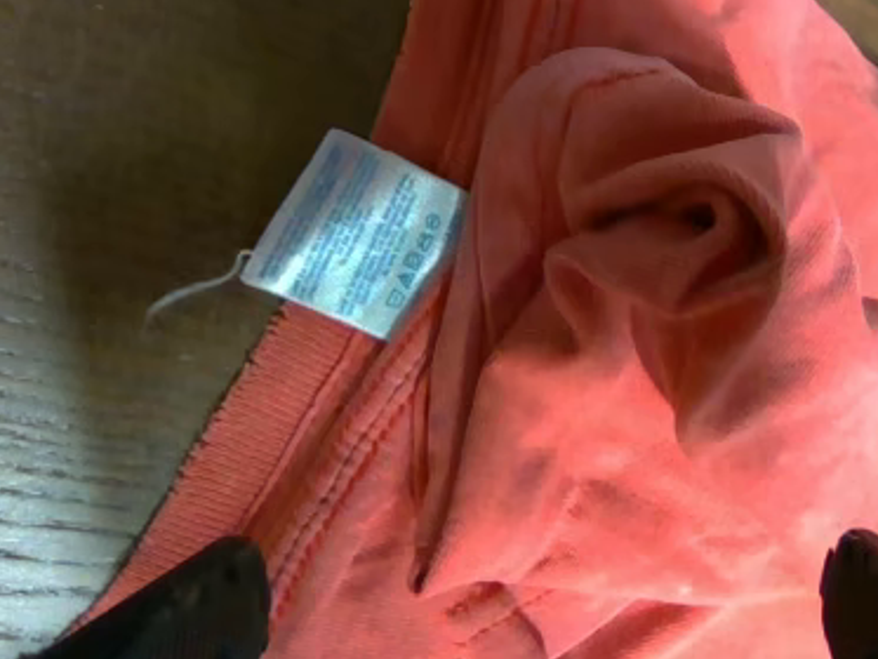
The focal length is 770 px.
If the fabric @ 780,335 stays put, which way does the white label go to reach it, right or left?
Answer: right
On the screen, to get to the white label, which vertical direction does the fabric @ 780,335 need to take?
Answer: up
